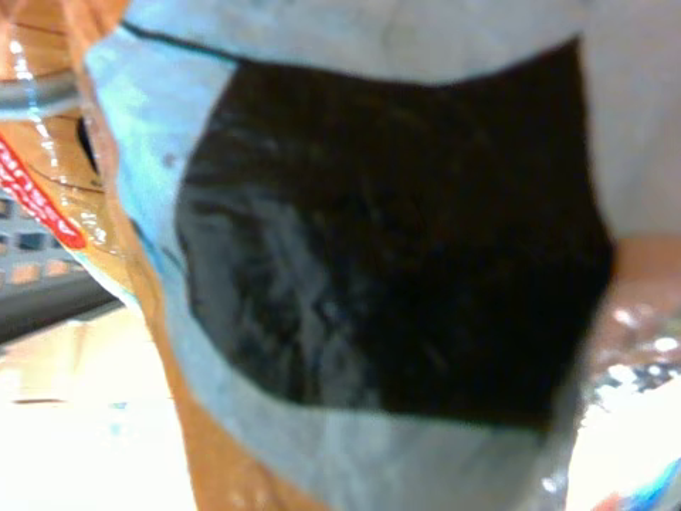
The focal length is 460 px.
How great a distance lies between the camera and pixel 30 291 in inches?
11.56

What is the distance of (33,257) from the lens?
0.291m

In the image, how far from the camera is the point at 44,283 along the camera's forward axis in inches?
12.03

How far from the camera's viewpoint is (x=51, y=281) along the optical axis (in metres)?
0.311

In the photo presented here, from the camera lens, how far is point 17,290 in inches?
11.14

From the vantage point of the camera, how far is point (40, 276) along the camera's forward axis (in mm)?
300

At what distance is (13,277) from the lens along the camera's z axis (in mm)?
277
